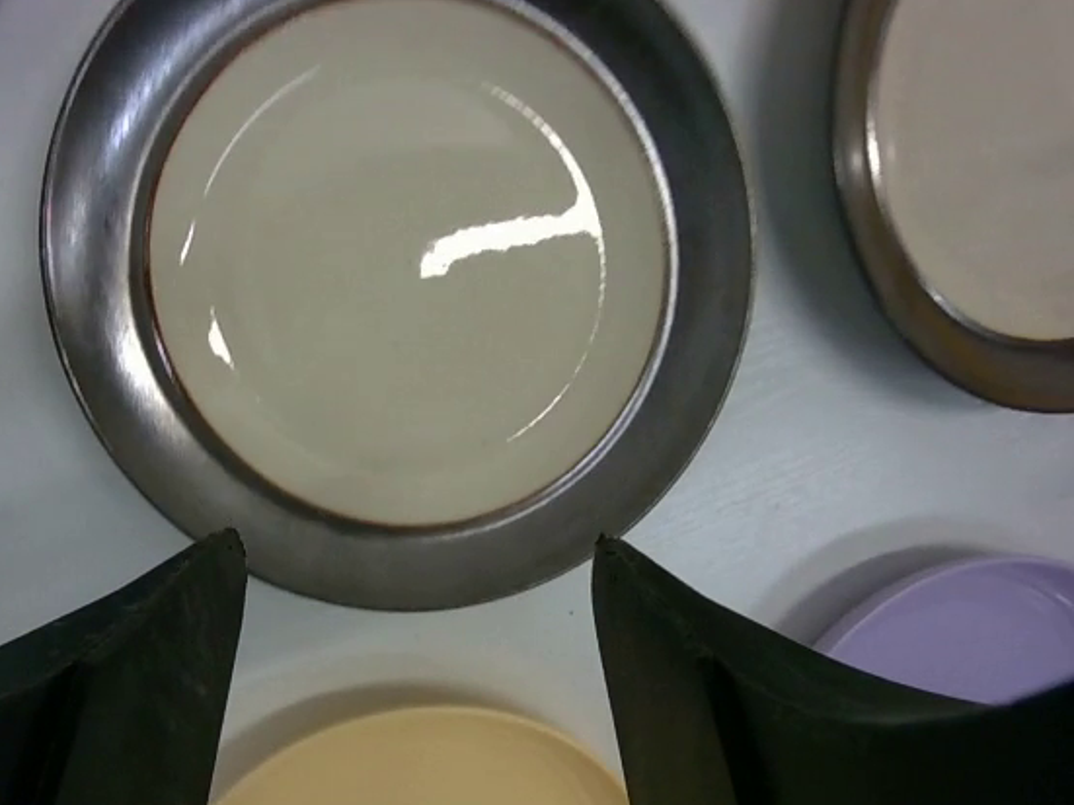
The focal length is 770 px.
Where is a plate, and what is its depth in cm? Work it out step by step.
Position in the image: (400, 258)
Edges: (47, 300), (747, 300)
Size in pixels = 747 - 47 = 700 px
Real size ~ 22.4 cm
Depth = focal length * real size / size in pixels = 770 * 22.4 / 700 = 24.6 cm
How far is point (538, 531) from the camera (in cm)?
27.2
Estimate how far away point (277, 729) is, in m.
0.29
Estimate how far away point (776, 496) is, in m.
0.30
